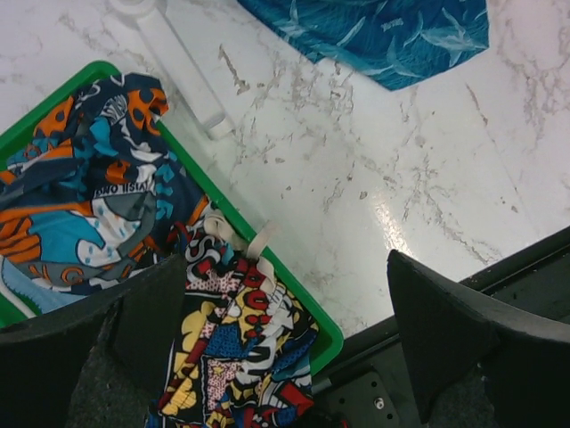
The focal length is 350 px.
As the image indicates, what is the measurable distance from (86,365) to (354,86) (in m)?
0.397

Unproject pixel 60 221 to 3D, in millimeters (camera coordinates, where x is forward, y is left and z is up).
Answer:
(294, 196, -5)

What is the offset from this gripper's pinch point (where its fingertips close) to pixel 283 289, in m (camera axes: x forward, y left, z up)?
(0.185, 0.004, -0.052)

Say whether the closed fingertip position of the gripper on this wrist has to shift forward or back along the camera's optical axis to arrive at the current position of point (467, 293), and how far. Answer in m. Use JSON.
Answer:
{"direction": "back", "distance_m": 0.054}

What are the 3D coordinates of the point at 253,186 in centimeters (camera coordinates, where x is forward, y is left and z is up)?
(39.9, 4.2, 3.3)

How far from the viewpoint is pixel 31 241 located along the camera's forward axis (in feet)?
0.956

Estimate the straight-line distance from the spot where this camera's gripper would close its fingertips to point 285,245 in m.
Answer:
0.250

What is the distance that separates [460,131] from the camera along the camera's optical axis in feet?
1.345

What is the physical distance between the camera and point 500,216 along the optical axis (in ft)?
1.341

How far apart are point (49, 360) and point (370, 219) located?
36.7 cm

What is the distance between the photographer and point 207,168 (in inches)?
15.67

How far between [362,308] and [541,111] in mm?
318

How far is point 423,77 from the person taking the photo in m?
0.406

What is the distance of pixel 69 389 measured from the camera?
0.070 m

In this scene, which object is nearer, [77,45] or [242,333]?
[242,333]

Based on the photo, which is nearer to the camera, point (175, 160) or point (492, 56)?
point (175, 160)

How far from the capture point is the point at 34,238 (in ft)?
0.956

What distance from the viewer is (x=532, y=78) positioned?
0.415 meters

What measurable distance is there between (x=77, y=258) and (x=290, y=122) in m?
0.257

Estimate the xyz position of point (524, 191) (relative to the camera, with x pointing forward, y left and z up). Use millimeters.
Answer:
(410, -278, 29)

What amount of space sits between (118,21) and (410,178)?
386mm

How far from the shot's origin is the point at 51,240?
298 mm

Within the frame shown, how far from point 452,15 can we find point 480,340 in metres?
0.433

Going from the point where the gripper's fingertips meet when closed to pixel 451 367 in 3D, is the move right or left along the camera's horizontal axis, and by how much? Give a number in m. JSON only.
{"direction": "right", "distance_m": 0.043}
